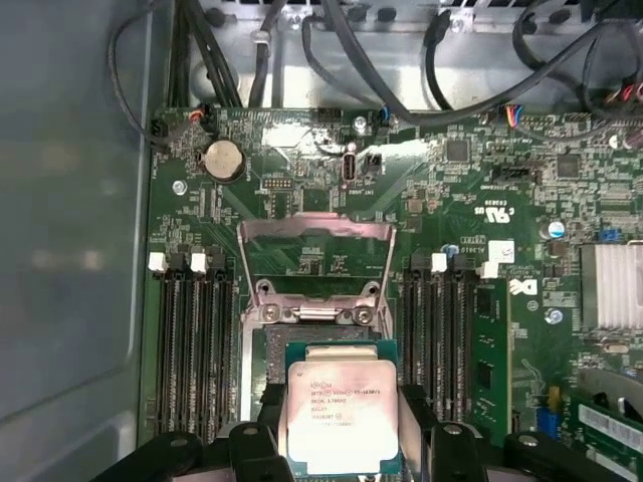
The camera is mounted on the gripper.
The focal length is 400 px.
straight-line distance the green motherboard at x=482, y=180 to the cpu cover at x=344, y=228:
7.7 centimetres
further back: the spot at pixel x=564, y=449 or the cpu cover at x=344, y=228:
The cpu cover at x=344, y=228
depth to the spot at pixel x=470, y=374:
19.6 centimetres
